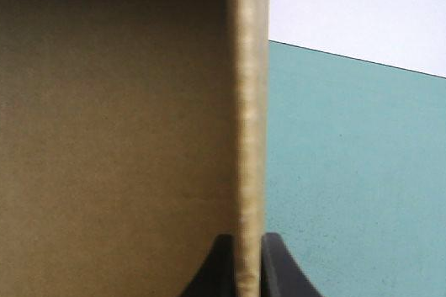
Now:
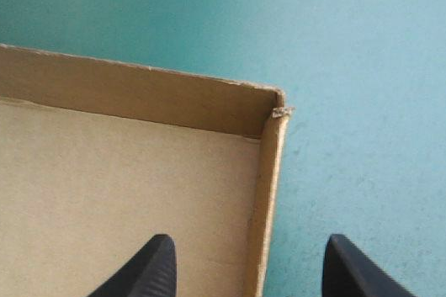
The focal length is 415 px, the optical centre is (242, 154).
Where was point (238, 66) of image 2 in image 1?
hidden
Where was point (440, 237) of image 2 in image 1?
[271, 205]
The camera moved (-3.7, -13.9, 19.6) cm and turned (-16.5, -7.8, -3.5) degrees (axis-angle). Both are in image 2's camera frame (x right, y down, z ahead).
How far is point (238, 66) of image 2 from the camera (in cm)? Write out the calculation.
Same point in image 1: hidden, so can't triangulate
Depth ≈ 32.0 cm
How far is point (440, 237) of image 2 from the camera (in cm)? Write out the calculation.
Same point in image 1: (271, 205)
Lens distortion: small
With the camera's turn undone = (271, 205) rotated by (16.5, 7.8, 3.5) degrees = (330, 88)
Shift in y = 88 - 237 = -149 px
Pixels from centre = 88 - 154 = -66 px
Depth = (focal length · move down - pixels from centre · move ahead) / shift = (415 · (-13.9) - (-66) · 19.6) / (-149) = (-5768.5 - (-1293.6)) / (-149) = -4474.9 / (-149) = 30.0 cm
